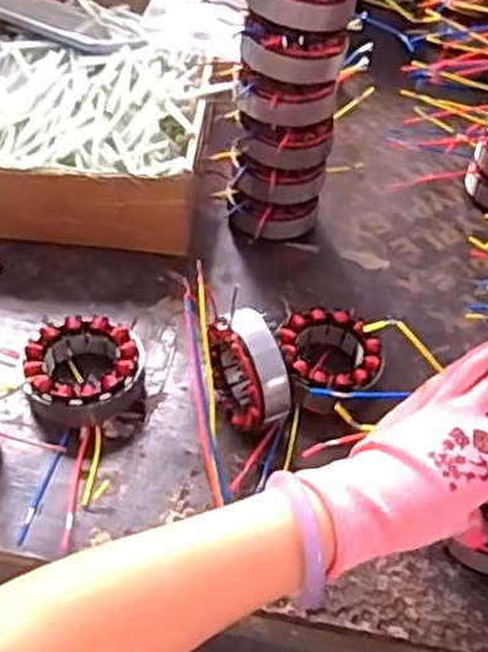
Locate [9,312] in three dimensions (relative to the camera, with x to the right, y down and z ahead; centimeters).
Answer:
(-19.1, -1.0, 67.4)

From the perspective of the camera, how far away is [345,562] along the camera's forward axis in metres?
0.390

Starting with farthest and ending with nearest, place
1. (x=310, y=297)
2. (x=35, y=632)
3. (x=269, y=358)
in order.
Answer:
(x=310, y=297) → (x=269, y=358) → (x=35, y=632)

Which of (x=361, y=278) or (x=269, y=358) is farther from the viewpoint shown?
(x=361, y=278)

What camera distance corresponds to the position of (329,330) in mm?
638

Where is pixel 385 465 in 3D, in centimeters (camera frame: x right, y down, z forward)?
(7.8, 7.6, 41.6)

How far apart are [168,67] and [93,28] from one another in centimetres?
10.4

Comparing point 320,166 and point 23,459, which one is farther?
point 320,166

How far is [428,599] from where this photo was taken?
19.90 inches

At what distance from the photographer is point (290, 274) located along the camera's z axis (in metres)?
0.717

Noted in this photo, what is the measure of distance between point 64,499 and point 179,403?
114 millimetres

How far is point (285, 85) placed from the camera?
639 mm

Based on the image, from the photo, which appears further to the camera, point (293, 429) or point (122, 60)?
point (122, 60)

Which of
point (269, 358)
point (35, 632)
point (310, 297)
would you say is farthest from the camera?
point (310, 297)

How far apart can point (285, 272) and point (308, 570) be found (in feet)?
1.244

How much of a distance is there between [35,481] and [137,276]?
22.1cm

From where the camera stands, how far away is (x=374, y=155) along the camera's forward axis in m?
0.848

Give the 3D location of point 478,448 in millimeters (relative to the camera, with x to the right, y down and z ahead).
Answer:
(129, 67, 415)

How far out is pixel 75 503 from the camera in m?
0.546

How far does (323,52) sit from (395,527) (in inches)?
15.47

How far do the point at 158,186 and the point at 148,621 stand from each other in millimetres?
407

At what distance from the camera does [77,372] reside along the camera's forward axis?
0.629m

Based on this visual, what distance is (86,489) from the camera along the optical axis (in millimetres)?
556
